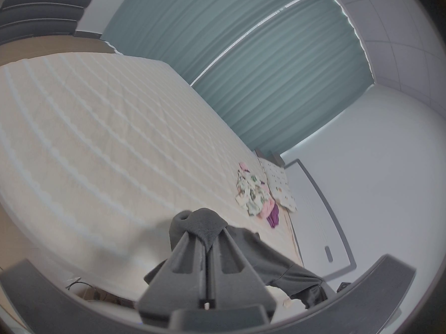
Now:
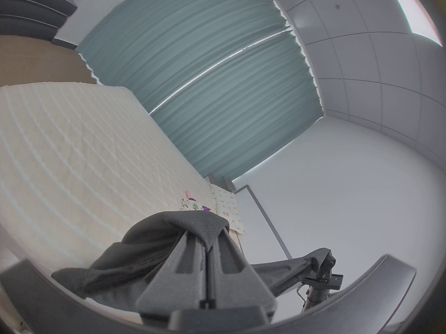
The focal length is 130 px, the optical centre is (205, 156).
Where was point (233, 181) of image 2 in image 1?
[281, 155]
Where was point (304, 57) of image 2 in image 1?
[346, 17]
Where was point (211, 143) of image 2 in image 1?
[257, 114]
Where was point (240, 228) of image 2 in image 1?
[291, 206]
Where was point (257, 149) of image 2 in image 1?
[307, 120]
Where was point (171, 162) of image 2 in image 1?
[220, 132]
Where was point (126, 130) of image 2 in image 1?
[171, 97]
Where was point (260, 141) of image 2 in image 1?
[310, 111]
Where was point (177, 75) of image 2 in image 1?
[214, 43]
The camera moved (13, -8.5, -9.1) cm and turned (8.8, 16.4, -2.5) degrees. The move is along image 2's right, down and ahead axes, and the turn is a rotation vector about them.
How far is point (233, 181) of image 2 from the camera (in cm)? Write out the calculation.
Same point in image 1: (281, 155)
Lens distortion: too large to triangulate
Estimated depth ≈ 220.7 cm
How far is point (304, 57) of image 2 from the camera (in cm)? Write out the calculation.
Same point in image 1: (346, 17)
Lens distortion: too large to triangulate
Estimated depth ≈ 147.5 cm
